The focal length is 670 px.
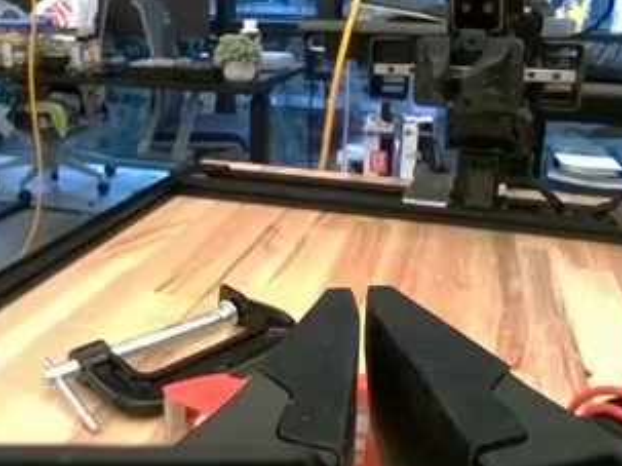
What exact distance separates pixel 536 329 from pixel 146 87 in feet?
6.181

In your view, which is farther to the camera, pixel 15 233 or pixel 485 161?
pixel 15 233

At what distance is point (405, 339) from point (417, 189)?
73.7 cm

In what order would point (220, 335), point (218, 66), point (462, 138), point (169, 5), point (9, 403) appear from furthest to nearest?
point (169, 5), point (218, 66), point (462, 138), point (220, 335), point (9, 403)

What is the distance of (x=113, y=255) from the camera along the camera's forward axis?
0.644 metres

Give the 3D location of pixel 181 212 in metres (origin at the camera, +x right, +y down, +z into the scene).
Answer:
(-0.152, -0.025, 0.776)

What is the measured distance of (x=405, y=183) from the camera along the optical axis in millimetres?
860

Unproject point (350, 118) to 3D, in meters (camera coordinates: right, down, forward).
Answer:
(0.214, -0.641, 3.684)

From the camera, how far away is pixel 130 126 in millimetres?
3477

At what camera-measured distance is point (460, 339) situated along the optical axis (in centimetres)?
8.4

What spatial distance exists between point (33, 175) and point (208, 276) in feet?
10.861

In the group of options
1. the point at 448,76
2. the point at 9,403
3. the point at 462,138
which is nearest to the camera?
the point at 9,403

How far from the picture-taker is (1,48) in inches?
88.04

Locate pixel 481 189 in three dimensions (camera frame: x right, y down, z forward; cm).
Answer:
(19.1, -4.9, 75.5)

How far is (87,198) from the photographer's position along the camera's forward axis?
11.518ft

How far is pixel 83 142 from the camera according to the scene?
3.587m

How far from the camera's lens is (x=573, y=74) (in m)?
0.547

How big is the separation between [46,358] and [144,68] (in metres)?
1.857

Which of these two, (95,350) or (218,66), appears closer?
(95,350)

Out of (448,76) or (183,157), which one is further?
(183,157)

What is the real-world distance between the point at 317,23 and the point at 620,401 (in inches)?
37.17

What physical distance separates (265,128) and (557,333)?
2.032 metres

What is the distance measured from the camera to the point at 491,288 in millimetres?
604
